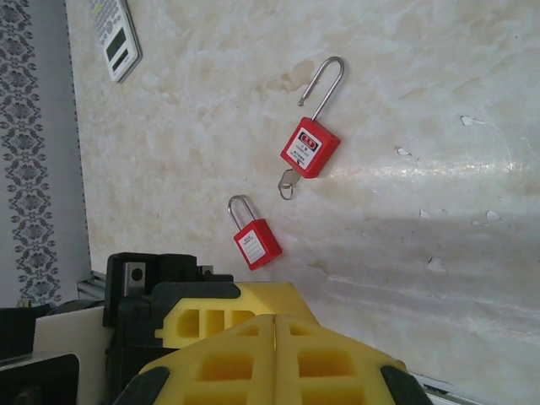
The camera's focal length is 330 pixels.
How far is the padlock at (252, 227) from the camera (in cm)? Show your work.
True size ≈ 4.2 cm
Edge pixels: (233, 238), (265, 221)
Size in pixels = √((265 - 233)² + (238 - 221)²) = 36 px
Depth = focal length · true size / size in pixels = 330 · 4.2 / 36 = 38.5 cm
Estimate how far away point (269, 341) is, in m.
0.07
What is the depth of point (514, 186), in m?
0.23
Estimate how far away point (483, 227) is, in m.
0.25
